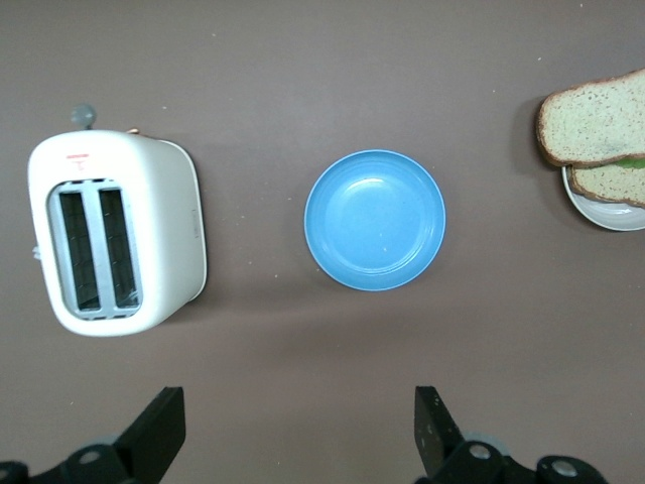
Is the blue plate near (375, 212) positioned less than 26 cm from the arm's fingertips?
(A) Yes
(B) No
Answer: (B)
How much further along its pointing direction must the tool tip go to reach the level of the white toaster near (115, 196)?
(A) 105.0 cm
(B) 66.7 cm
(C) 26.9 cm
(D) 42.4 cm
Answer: (C)
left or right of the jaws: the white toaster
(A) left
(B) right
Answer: (A)
